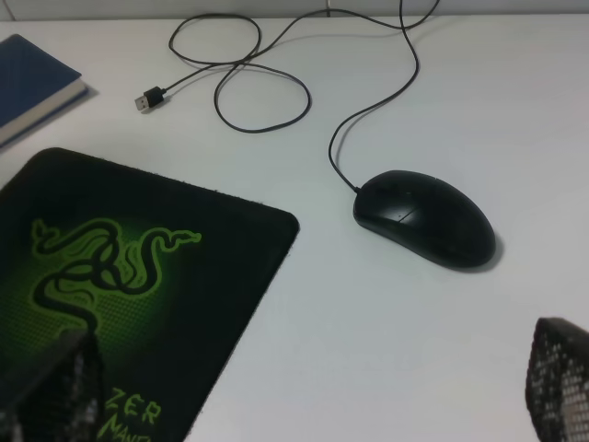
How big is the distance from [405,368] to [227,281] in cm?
14.7

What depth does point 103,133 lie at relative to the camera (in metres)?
0.56

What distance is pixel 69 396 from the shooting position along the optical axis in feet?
0.31

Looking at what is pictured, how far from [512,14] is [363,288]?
386 millimetres

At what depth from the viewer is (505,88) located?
1.775 feet

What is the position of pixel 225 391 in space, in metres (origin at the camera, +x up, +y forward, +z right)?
(-0.115, 0.379, -0.048)

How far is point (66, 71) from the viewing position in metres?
0.60

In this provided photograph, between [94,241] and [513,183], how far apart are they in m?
0.35

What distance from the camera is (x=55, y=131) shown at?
1.861 ft

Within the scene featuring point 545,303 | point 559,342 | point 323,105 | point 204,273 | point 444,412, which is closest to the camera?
point 559,342

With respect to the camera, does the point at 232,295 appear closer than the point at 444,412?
No

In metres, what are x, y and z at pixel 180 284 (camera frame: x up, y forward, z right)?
(-0.049, 0.434, -0.089)

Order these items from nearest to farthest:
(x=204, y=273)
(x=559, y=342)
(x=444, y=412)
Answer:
1. (x=559, y=342)
2. (x=444, y=412)
3. (x=204, y=273)

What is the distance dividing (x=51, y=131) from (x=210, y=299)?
0.28 m

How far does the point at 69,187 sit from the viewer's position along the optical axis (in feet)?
1.69

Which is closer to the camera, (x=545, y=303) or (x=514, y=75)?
(x=545, y=303)

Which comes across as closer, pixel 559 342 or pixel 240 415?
pixel 559 342

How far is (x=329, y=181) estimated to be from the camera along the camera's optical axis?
487 mm

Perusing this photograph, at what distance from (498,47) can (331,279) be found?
0.33m

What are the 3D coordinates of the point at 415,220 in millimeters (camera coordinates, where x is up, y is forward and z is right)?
(1, 415, 88)

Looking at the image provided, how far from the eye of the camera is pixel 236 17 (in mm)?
665

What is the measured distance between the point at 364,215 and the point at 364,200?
0.01m

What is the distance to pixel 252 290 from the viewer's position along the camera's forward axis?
42.5cm
